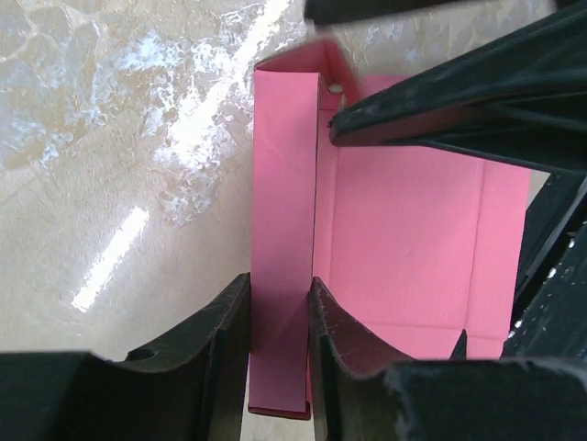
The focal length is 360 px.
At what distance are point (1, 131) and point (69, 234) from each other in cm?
5.8

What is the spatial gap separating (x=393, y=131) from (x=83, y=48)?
163 mm

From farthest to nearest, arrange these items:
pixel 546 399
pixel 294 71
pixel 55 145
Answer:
1. pixel 55 145
2. pixel 294 71
3. pixel 546 399

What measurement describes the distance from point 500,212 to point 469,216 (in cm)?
1.6

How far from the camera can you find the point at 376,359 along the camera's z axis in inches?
2.67

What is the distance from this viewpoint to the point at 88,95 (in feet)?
0.58

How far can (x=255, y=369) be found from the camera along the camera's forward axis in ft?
0.43

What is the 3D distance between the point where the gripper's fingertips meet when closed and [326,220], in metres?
0.06

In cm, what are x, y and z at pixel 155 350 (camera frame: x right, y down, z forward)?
(-2.9, 2.6, 7.2)

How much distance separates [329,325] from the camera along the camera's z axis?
9.0 centimetres

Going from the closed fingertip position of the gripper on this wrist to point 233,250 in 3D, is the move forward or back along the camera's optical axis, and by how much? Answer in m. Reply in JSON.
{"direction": "forward", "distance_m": 0.054}

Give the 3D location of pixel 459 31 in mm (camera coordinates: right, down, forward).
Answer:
(94, -112, 207)

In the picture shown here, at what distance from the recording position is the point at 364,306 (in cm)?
20.5

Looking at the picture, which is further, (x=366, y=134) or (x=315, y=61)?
(x=315, y=61)

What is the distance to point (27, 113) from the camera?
17.4 cm

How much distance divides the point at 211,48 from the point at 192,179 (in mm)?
69

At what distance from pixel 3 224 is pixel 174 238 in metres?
0.08

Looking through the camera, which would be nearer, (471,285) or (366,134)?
(366,134)

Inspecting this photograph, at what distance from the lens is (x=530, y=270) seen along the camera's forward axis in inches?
9.62

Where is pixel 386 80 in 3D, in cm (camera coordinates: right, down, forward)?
(4.7, -7.7, 19.2)

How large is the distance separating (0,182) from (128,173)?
0.06m

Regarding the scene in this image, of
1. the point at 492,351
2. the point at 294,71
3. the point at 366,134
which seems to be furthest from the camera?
the point at 492,351

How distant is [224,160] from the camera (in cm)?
19.4

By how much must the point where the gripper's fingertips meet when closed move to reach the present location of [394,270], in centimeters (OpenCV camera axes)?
(6.1, 0.2, 5.2)

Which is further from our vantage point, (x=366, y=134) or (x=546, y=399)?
(x=366, y=134)

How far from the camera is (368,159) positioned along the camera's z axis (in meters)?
0.19

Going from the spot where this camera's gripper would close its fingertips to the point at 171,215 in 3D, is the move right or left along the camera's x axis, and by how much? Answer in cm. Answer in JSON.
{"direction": "left", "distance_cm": 6.1}
